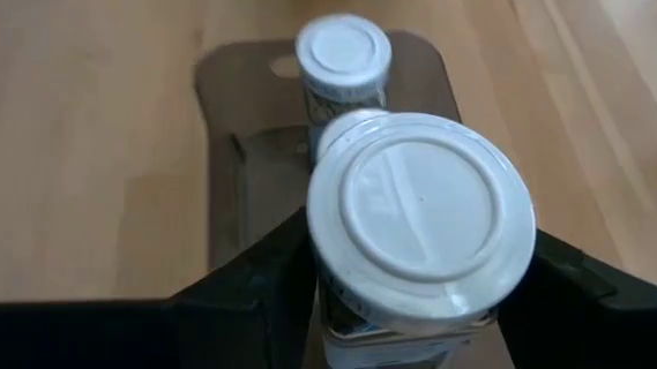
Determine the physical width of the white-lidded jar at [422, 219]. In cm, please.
4.3 cm
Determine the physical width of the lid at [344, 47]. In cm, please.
4.4 cm
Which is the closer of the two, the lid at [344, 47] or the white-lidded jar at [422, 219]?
the white-lidded jar
